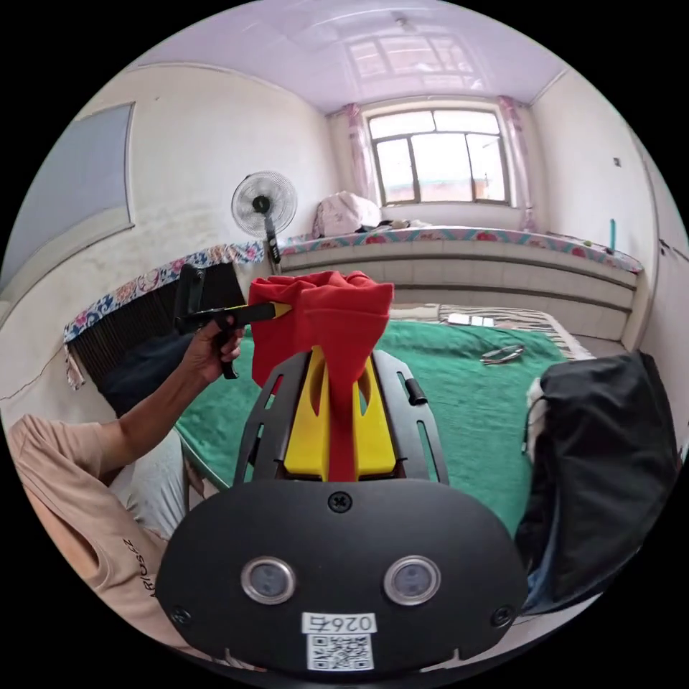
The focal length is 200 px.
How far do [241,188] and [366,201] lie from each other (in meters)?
2.102

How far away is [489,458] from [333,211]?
9.178 ft

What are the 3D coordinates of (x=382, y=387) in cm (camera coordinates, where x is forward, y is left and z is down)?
(8.9, -1.6, 1.7)

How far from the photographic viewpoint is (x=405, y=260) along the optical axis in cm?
135.3

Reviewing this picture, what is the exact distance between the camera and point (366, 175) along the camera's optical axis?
2.525 m

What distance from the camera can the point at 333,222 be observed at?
2.230m

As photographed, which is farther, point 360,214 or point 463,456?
point 360,214

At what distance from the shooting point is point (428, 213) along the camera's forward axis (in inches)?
104.99

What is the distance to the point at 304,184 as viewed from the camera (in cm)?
208.2

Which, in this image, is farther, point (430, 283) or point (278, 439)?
point (430, 283)

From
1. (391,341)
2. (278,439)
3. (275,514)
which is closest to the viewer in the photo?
(275,514)

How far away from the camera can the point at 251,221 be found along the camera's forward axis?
1.132m

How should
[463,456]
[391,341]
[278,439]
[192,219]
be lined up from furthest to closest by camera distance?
[192,219] > [391,341] > [463,456] > [278,439]

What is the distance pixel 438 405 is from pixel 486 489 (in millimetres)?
211

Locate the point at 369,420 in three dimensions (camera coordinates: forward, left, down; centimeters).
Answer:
(7.5, -0.9, 2.8)

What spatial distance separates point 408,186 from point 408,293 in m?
2.659

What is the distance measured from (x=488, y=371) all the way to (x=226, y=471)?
70.0 cm

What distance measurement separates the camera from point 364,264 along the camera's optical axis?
149.1 centimetres

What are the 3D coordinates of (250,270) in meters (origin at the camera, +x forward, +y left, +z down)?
(1.563, 0.839, -0.677)

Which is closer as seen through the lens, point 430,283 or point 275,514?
point 275,514

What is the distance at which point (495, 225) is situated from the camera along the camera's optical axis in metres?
2.270

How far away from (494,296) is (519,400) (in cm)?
118.2

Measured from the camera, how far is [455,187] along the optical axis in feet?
7.796
